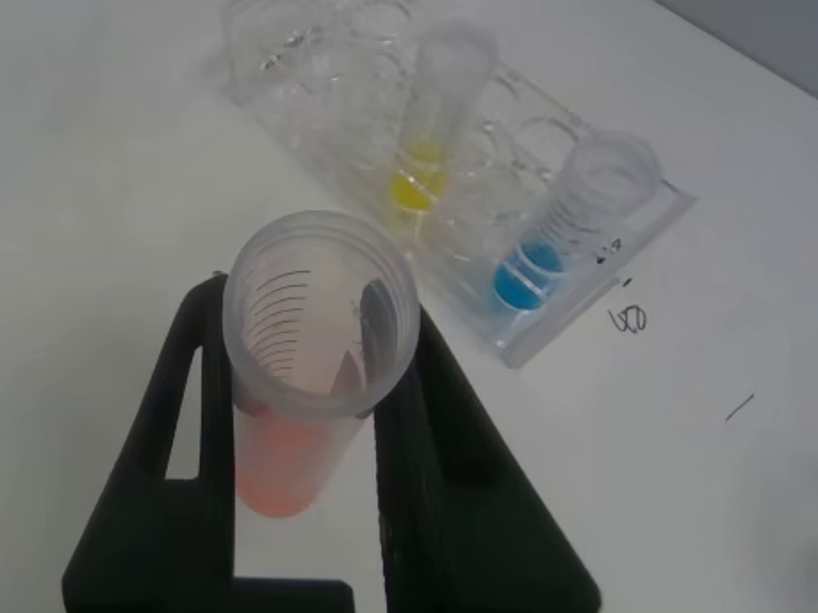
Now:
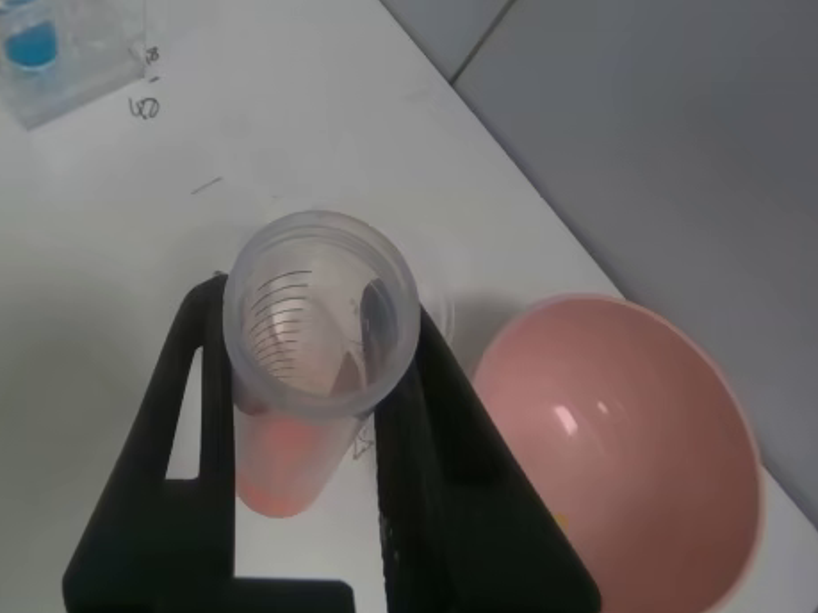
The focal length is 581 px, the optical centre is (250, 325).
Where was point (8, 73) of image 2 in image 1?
[471, 307]
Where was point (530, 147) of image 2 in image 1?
out of view
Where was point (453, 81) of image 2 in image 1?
out of view
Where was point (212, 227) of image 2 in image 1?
[767, 460]
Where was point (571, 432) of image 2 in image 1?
out of view
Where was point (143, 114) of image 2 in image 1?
[630, 327]
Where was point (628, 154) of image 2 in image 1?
out of view
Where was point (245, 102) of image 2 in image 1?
[742, 289]
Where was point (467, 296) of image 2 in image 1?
out of view
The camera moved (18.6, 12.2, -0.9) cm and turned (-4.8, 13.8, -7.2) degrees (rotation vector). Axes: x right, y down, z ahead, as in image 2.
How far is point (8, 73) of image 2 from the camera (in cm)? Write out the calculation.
Match in image 1: (471, 307)
Lens distortion: small
With the camera's turn undone = (471, 307) rotated by (4.8, -13.8, 7.2) degrees = (326, 278)
Shift in x = 326 − 8 = 318 px
Pixels from centre = 326 − 250 = 76 px
Depth = (focal length × move right − pixels from centre × move ahead) ÷ shift = (581 × 18.6 − 76 × (-0.9)) ÷ 318 = (10806.6 − (-68.4)) ÷ 318 = 10875 ÷ 318 = 34.2 cm
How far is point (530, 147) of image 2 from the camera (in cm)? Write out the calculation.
Match in image 1: out of view, so can't triangulate
Estimated depth ≈ 37.4 cm
